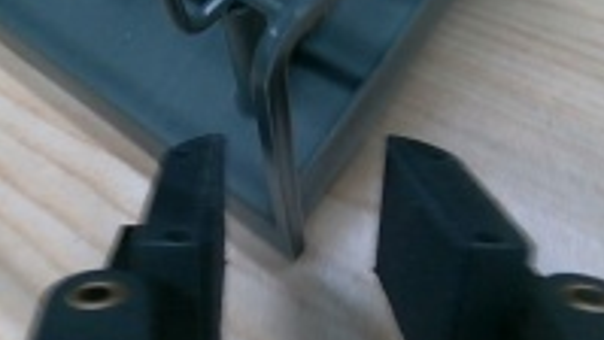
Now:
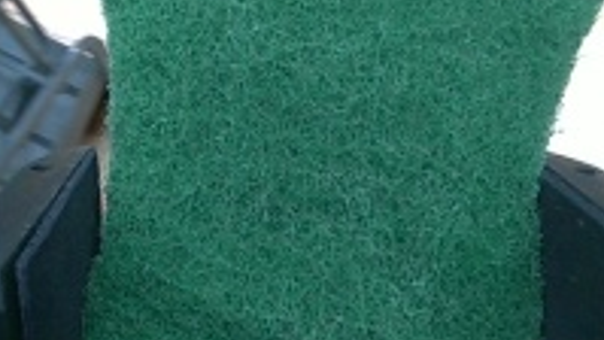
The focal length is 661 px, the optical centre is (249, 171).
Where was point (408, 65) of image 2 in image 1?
out of view
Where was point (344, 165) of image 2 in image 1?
out of view
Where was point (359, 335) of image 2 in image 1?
out of view
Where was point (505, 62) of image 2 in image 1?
out of view
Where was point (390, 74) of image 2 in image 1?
out of view
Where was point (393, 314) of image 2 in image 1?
out of view
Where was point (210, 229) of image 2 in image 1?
out of view
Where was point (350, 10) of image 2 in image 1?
out of view
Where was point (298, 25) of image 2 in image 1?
out of view
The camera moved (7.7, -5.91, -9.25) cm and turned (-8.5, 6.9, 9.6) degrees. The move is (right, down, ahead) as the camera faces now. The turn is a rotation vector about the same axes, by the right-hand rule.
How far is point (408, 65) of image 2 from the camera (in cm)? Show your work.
Match in image 1: out of view, so can't triangulate
Depth ≈ 8.5 cm
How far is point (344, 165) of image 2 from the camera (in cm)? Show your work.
Match in image 1: out of view, so can't triangulate
Depth ≈ 8.6 cm
